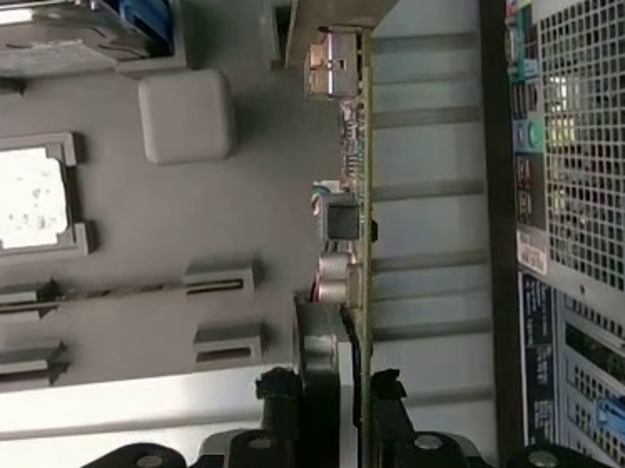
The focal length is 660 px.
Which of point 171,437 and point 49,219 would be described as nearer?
point 49,219

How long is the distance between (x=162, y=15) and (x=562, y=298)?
24.8cm

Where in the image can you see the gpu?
(353, 204)

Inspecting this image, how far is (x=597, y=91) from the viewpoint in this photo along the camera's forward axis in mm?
252

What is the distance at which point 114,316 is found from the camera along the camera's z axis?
358 millimetres

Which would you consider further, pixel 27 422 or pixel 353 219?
pixel 27 422

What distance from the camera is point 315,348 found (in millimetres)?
147

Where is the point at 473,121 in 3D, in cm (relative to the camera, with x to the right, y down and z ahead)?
(8.8, -6.2, 35.7)

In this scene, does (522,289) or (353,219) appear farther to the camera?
(522,289)

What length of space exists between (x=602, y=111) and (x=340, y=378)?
0.551ft

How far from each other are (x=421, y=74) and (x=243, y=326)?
16.8 centimetres

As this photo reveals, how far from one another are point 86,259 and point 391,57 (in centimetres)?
19.8

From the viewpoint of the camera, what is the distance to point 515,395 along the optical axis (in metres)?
0.367

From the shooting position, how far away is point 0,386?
1.114 ft

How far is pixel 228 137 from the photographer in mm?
212

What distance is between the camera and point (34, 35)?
222 millimetres

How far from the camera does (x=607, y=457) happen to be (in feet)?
0.947

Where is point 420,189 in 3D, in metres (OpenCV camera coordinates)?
(0.059, -0.025, 0.363)
